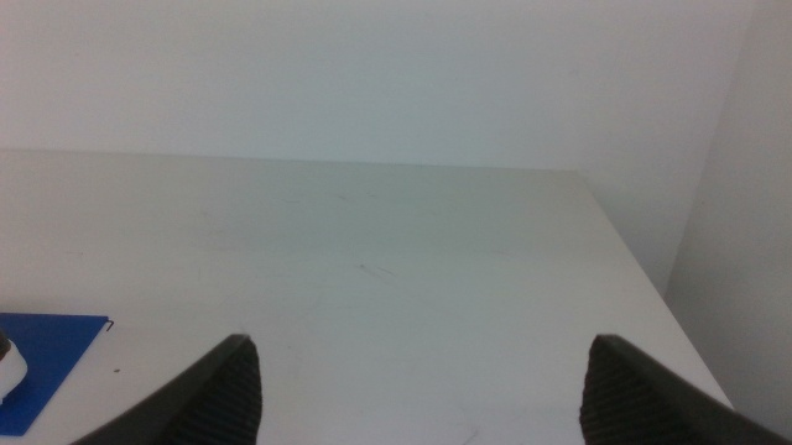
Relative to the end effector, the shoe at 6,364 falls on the left.
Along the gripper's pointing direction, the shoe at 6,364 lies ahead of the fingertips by 17 centimetres.
